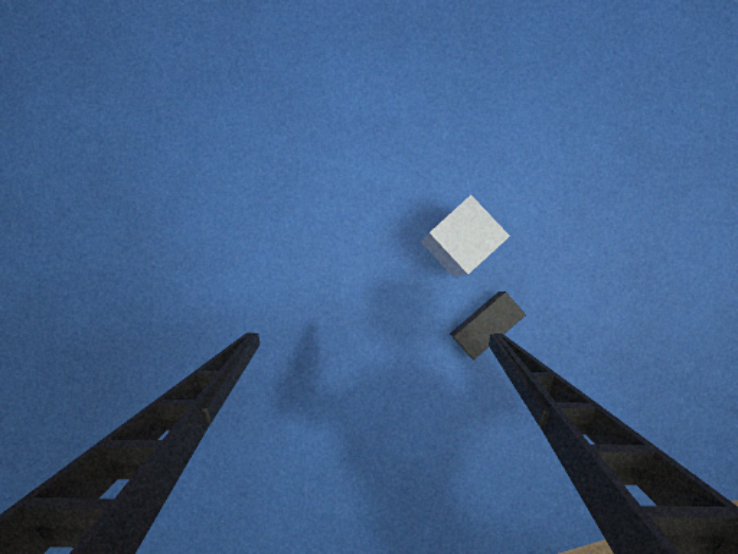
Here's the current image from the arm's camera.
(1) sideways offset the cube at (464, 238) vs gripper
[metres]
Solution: Right 0.057 m
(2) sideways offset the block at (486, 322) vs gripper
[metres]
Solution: Right 0.079 m
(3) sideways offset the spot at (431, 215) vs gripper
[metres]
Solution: Right 0.043 m
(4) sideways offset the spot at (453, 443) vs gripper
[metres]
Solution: Right 0.059 m
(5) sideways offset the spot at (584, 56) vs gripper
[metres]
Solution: Right 0.159 m
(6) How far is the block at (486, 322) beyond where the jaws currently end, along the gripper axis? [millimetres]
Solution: 72 mm
